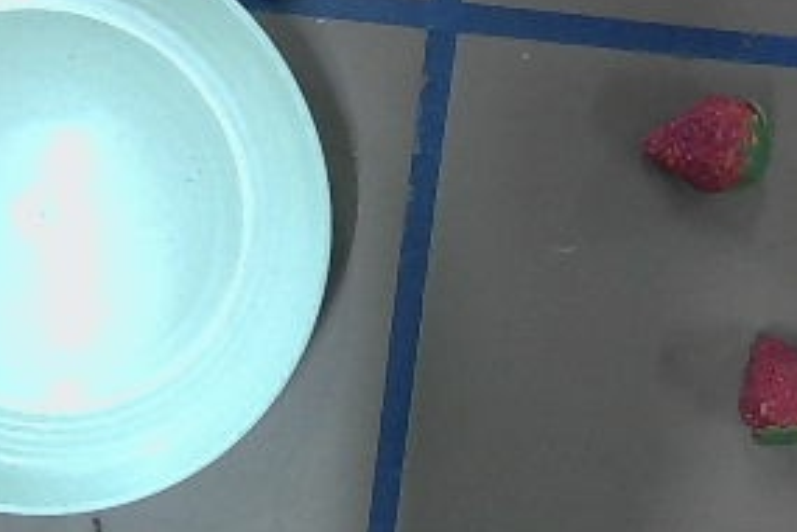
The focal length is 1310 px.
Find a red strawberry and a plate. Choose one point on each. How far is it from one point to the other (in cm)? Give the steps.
Red strawberry: pixel (717, 147), depth ≈ 41.2 cm
Plate: pixel (29, 183), depth ≈ 43.9 cm
Difference in the image plane ≈ 22.4 cm
Depth difference = 43.9 - 41.2 = 2.7 cm
Straight-line distance = sqrt(difference in the image plane^2 + depth difference^2) = sqrt(22.4^2 + 2.7^2) = 22.6 cm
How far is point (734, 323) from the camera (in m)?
0.452
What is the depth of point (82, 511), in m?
0.441
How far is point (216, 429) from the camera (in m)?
0.441
